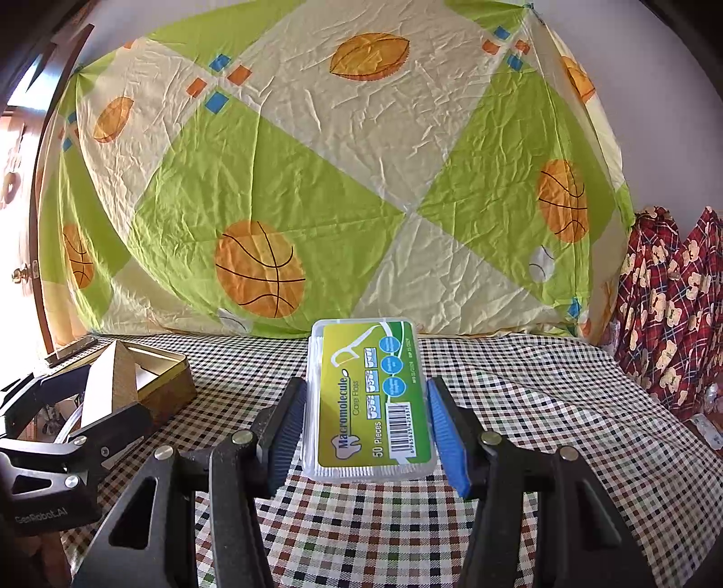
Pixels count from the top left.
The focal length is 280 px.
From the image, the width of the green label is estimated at 42 mm.
